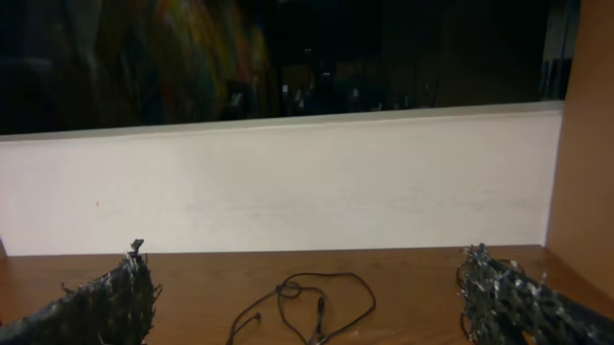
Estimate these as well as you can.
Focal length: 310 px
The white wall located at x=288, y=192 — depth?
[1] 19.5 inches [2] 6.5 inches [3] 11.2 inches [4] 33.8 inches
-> 4
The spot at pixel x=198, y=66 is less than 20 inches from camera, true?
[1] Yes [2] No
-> 2
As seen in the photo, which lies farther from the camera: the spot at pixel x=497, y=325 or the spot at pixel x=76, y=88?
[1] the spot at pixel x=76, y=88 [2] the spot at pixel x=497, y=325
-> 1
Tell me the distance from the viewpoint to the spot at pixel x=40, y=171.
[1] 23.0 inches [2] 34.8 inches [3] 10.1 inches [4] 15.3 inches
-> 2
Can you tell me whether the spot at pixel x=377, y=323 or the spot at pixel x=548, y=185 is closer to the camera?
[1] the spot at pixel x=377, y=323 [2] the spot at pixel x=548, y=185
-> 1
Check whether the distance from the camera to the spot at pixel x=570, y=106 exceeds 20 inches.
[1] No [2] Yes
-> 2
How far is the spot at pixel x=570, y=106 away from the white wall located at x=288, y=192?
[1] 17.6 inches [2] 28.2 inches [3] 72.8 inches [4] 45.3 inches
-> 2
